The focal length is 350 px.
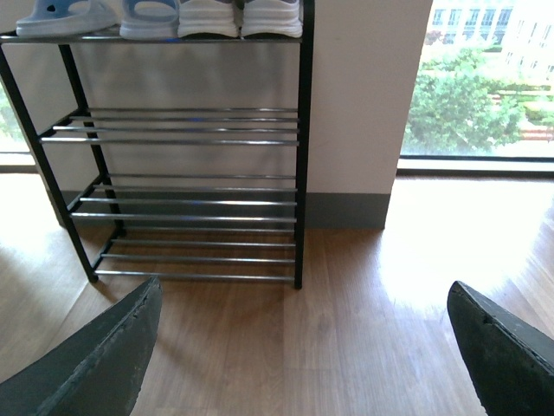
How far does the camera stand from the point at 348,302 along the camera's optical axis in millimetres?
754

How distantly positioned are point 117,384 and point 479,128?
4.451 feet

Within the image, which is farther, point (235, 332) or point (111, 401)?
point (235, 332)

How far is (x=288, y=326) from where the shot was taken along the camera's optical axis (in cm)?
70.1

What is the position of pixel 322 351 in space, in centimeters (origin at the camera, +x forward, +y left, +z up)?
(65.6, -8.6, -26.5)

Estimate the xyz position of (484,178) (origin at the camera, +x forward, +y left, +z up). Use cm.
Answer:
(122.0, -73.8, 11.9)

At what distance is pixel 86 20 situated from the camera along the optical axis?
53.1 centimetres

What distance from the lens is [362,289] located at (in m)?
0.79

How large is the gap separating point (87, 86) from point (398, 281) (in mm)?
835

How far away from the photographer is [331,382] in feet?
1.98

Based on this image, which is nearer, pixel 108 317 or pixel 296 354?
pixel 108 317

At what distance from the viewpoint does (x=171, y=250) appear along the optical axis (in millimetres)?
892

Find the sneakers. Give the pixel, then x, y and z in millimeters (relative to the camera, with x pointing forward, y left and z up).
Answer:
(238, 18), at (514, 58, 290)

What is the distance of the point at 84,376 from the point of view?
0.211 feet

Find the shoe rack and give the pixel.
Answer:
(172, 138)

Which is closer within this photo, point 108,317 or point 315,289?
point 108,317

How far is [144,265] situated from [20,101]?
1.395 ft

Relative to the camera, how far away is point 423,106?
1.13 metres

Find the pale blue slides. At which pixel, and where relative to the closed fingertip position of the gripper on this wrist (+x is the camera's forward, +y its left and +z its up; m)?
(96, 18), offset (0.439, 0.293, 0.329)
